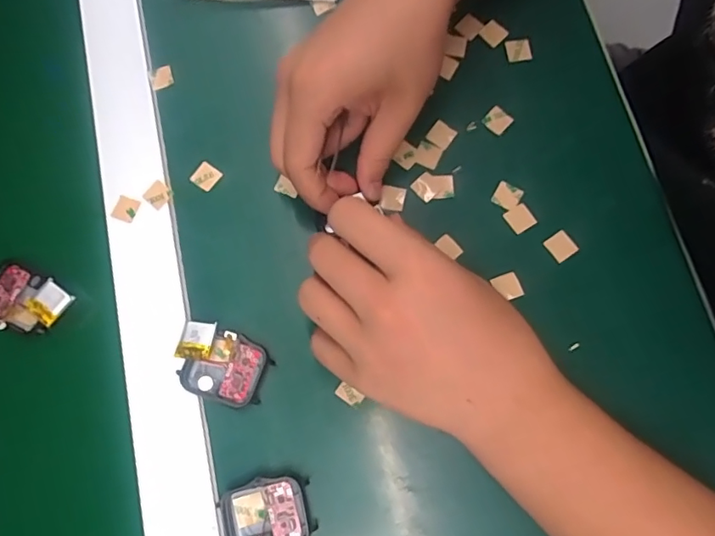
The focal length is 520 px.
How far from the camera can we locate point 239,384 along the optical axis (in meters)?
0.29

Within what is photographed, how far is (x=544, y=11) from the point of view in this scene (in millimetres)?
351

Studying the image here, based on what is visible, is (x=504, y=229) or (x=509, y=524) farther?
(x=504, y=229)

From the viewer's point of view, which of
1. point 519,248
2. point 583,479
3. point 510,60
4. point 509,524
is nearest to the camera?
point 583,479

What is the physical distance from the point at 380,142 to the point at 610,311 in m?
0.17

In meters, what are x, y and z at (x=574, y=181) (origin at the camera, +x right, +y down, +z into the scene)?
(0.135, -0.054, 0.322)

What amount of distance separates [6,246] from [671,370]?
3.727 feet

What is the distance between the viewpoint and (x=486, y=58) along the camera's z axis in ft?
1.13

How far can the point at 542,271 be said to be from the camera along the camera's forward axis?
0.31m

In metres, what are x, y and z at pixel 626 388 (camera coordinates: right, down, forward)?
(0.148, 0.066, 0.283)

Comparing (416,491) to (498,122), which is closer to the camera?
(416,491)

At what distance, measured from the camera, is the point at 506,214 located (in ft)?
1.04

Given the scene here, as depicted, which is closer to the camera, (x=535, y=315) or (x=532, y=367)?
(x=532, y=367)

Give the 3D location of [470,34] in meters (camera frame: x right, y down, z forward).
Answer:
(0.076, -0.158, 0.348)

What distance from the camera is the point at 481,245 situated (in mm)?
313

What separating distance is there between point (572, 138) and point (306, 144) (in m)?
0.17

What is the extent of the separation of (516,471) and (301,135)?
0.20 m

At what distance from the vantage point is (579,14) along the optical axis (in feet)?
1.14

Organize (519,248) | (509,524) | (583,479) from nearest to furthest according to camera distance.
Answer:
(583,479), (509,524), (519,248)

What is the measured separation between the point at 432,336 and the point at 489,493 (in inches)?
4.37

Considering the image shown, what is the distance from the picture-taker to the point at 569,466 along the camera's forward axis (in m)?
0.23

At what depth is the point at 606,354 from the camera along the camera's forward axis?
0.959 ft

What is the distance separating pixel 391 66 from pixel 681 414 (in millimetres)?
238
